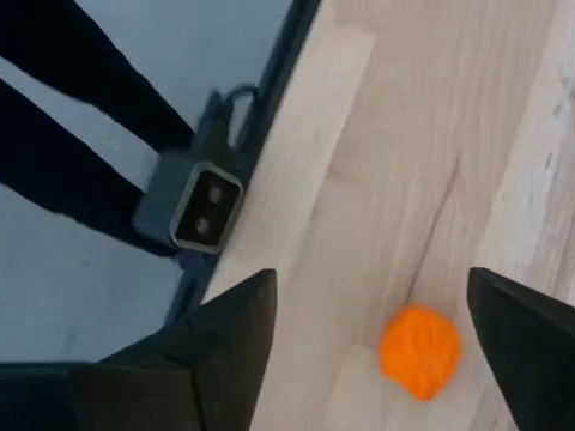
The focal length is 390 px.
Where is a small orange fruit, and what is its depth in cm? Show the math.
Pixel: (422, 351)
Edge pixels: (386, 327), (455, 373)
Apparent size = √((455 − 386)² + (373 − 327)²) = 83 px
Real size ≈ 3.7 cm
Depth = focal length × real size ÷ apparent size = 390 × 3.7 ÷ 83 = 17.4 cm
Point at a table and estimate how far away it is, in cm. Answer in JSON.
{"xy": [546, 143], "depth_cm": 20.2}
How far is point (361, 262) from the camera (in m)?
0.213
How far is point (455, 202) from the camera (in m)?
0.208
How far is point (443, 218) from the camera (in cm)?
20.8
